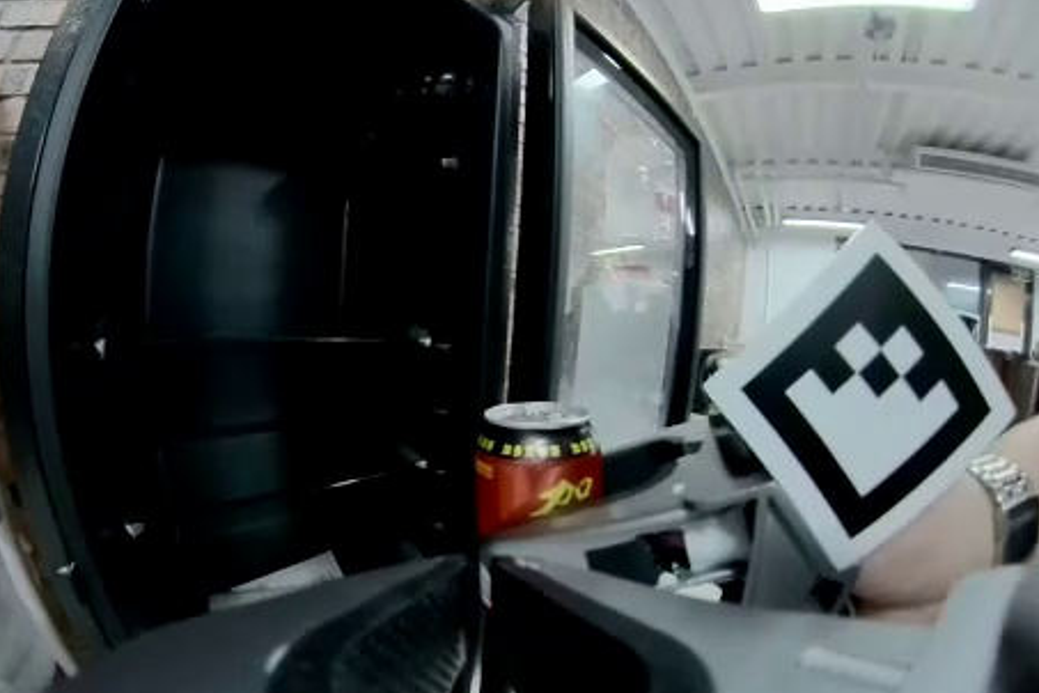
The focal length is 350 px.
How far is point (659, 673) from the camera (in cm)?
4.5
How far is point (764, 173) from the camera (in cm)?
268.9
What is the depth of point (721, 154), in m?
2.521
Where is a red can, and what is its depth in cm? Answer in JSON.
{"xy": [537, 469], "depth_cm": 14.5}
